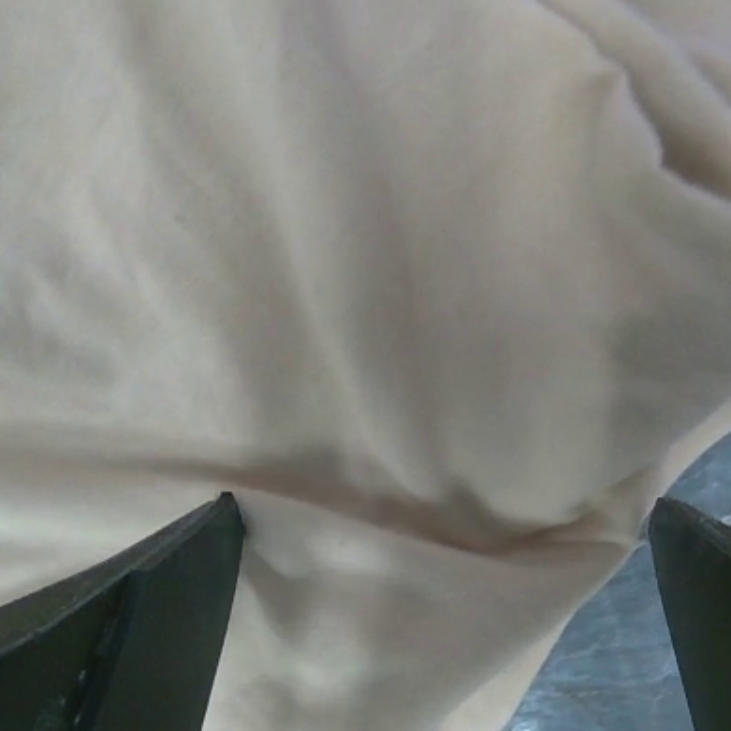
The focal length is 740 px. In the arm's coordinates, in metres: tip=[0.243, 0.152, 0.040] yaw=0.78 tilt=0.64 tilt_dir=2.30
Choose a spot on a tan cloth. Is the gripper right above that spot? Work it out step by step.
Tan cloth: at (413, 255)
Spot straight below the gripper: (441, 482)
Offset right in the picture ≈ -0.005 m
Offset up in the picture ≈ 0.052 m
Picture right, in the arm's axes = (cos(yaw), sin(yaw)) = (cos(0.78), sin(0.78)) = (0.711, 0.703)
Picture up, in the arm's axes = (-sin(yaw), cos(yaw)) = (-0.703, 0.711)
Move = offset right × picture right + offset up × picture up = -0.005 × (0.711, 0.703) + 0.052 × (-0.703, 0.711) = (-0.040, 0.033) m
Goal = tip + move = (0.243, 0.152) + (-0.040, 0.033) = (0.203, 0.185) m
Distance to move = √((-0.040)² + 0.033²) = 0.052 m
Lined up (within 0.02 m)? 0.052 ≥ 0.02, so no
